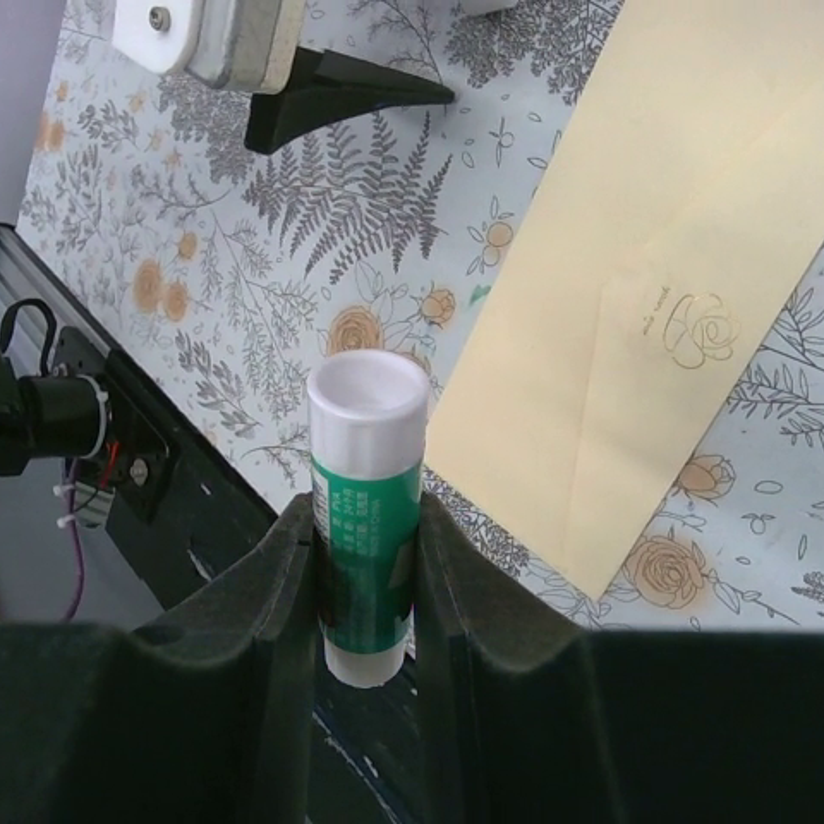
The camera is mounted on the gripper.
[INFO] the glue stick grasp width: 1.8 centimetres
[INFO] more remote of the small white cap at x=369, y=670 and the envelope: the envelope
